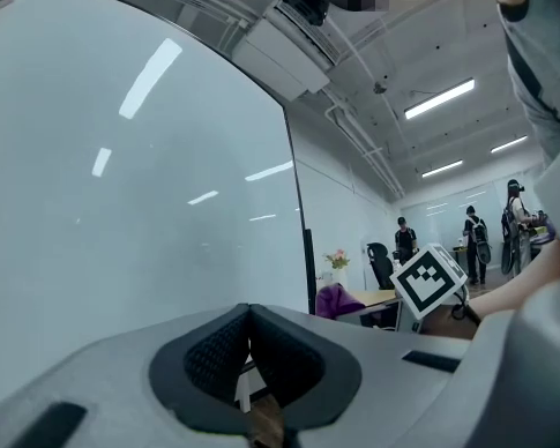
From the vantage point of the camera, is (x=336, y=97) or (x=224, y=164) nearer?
(x=224, y=164)

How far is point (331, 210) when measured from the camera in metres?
2.287

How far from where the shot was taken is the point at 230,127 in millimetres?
391

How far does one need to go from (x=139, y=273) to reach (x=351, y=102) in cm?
356.3

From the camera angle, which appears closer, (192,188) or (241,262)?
(192,188)

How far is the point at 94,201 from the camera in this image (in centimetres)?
14.6

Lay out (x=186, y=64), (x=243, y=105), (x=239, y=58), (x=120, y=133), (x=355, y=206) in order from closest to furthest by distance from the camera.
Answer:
(x=120, y=133), (x=186, y=64), (x=243, y=105), (x=239, y=58), (x=355, y=206)

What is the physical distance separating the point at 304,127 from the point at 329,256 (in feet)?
6.076

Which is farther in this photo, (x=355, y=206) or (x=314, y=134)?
(x=355, y=206)

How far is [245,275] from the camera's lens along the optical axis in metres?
0.346

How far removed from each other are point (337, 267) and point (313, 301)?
2.470 ft

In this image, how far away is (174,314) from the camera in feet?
0.706

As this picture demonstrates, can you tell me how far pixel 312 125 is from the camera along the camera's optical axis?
2471 mm

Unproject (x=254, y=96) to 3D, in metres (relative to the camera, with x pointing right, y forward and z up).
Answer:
(-0.073, 0.526, 0.451)

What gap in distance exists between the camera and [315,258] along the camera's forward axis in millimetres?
1815

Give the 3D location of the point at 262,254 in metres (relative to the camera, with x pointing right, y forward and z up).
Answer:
(-0.039, 0.402, -0.071)

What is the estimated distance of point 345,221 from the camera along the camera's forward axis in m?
2.529

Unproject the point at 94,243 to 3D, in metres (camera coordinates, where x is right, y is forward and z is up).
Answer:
(-0.227, 0.142, -0.028)

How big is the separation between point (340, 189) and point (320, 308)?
101.78 inches

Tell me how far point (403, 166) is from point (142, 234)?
621.9 cm

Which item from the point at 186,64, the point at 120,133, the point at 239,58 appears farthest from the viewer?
the point at 239,58

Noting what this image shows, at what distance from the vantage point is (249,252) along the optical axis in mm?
369

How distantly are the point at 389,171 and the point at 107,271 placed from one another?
4580mm
